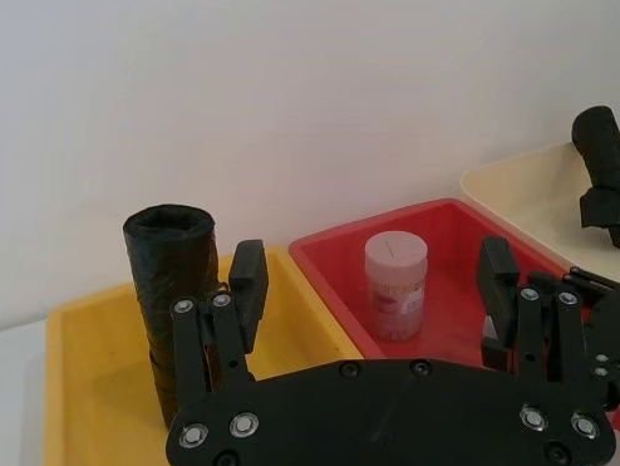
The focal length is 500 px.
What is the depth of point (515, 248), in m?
0.433
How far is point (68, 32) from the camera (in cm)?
35.7
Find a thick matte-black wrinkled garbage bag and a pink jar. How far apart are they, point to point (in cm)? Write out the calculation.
Thick matte-black wrinkled garbage bag: pixel (616, 205), depth ≈ 50.2 cm
Pink jar: pixel (397, 264), depth ≈ 38.9 cm
Gap in the image plane ≈ 23.9 cm
Depth gap = 50.2 - 38.9 = 11.3 cm
Distance = √(gap in the image plane² + depth gap²) = √(23.9² + 11.3²) = 26.4 cm
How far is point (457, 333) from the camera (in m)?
0.439
